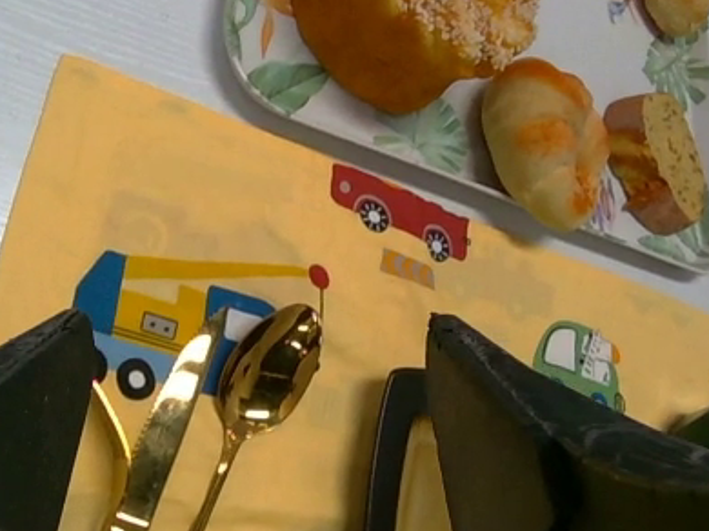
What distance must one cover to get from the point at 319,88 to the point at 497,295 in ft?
0.550

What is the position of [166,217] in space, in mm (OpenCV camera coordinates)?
(-90, -23, 333)

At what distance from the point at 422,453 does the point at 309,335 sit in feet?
0.332

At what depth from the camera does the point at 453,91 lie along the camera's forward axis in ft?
1.509

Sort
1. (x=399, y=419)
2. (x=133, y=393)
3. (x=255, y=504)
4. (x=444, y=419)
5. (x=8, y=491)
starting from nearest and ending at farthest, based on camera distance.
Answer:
(x=8, y=491) → (x=444, y=419) → (x=133, y=393) → (x=255, y=504) → (x=399, y=419)

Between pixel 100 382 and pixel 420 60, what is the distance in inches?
8.65

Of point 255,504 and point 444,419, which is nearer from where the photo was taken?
point 444,419

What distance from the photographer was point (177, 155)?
0.343 meters

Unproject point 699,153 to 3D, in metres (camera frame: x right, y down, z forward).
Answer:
(0.284, -0.093, 0.617)

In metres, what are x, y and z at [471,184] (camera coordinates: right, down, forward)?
(0.069, -0.048, 0.433)

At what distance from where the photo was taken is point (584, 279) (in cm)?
50.6

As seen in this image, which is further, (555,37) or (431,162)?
(555,37)

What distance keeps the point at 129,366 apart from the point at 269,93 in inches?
6.44

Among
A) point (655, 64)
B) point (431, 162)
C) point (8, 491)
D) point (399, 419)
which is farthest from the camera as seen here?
point (655, 64)

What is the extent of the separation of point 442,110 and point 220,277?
0.629ft

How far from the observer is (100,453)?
0.961 ft

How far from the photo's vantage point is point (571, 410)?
0.095m

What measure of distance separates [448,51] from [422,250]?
0.386ft

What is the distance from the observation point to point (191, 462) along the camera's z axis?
0.316 m

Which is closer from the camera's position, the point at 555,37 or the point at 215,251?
the point at 215,251

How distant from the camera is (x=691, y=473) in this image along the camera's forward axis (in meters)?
0.071

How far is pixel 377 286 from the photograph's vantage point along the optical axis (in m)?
0.397

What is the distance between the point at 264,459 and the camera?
33.6cm
